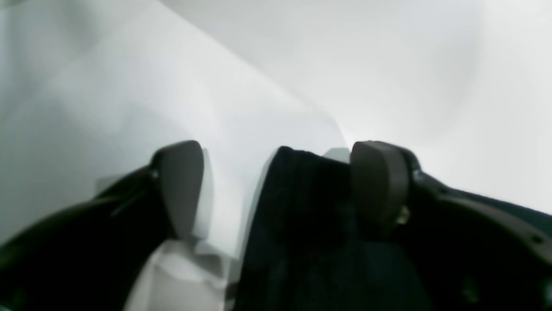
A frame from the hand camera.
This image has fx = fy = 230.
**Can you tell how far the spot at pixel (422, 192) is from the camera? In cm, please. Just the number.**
6.8

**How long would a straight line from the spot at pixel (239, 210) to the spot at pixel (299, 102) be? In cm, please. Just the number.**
7.0

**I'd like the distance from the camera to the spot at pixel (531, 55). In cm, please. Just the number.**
13.8

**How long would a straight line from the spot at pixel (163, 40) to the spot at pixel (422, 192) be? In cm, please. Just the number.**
15.7

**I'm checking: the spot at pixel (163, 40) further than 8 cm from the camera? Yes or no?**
Yes.

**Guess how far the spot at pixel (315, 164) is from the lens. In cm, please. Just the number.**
12.1

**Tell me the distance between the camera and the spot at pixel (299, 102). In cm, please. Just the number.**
13.6

